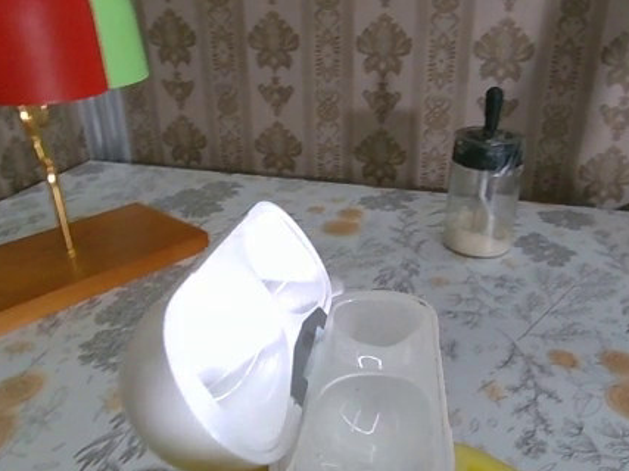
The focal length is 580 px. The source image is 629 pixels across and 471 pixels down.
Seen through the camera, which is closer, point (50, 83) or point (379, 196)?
point (50, 83)

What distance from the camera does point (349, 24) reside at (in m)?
0.70

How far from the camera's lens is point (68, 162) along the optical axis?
810 mm

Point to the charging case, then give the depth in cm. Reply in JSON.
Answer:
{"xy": [363, 418], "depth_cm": 7.1}

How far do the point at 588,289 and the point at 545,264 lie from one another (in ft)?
0.17

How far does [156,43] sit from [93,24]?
453 millimetres

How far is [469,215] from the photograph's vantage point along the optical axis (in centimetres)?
51.8

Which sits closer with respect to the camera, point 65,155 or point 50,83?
point 50,83

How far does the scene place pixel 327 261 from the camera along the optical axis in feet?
1.74

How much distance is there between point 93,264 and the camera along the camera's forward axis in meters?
0.50

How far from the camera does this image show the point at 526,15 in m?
0.63

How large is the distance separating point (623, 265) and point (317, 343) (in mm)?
509

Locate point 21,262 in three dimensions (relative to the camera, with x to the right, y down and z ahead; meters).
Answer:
(-0.248, 0.024, 0.502)

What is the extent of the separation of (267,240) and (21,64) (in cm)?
30.1

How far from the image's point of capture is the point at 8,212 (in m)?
0.65

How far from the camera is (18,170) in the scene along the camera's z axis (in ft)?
2.39

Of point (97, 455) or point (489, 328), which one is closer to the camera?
point (97, 455)

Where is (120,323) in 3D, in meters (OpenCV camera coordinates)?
(-0.147, 0.067, 0.442)
